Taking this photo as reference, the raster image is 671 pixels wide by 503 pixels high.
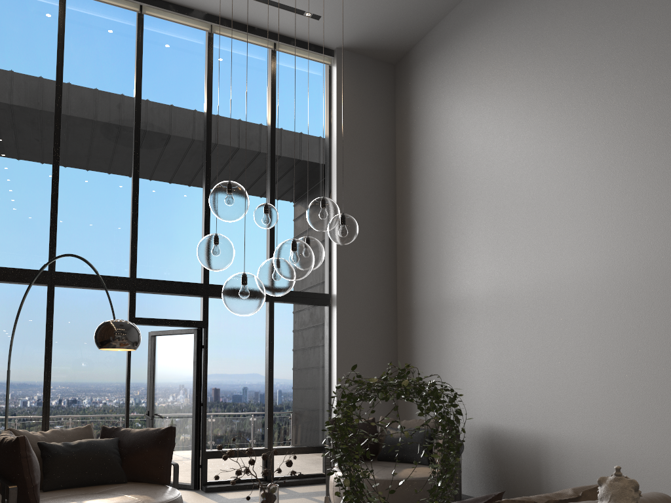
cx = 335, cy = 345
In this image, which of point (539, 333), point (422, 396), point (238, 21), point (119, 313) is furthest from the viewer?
point (238, 21)

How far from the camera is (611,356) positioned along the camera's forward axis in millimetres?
4960

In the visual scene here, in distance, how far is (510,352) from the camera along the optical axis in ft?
19.9

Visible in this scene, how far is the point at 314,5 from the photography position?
7.10 meters

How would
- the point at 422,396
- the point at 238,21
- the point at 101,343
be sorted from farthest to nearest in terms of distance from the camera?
1. the point at 238,21
2. the point at 101,343
3. the point at 422,396

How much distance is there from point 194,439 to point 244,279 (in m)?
4.37

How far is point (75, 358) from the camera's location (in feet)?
21.2

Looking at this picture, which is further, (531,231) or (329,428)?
(531,231)

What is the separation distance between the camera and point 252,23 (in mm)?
7436

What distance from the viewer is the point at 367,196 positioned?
8019mm

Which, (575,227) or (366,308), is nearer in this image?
(575,227)

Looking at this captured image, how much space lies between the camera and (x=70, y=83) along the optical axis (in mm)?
6658

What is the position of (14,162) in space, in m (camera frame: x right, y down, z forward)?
(-3.55, -2.02, 6.35)

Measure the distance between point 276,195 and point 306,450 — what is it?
3.43 m

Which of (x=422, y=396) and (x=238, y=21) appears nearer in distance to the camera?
(x=422, y=396)

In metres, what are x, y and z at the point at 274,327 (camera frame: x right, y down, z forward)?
(-0.81, -0.23, 7.55)

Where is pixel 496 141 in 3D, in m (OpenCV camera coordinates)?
(1.79, -2.26, 6.37)

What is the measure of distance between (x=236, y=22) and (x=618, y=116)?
4.96 metres

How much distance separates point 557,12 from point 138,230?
16.7 ft

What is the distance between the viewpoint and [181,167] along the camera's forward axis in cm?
716

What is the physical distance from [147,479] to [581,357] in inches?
158

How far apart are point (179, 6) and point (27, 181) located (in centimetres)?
288

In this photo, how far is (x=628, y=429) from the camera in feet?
15.7
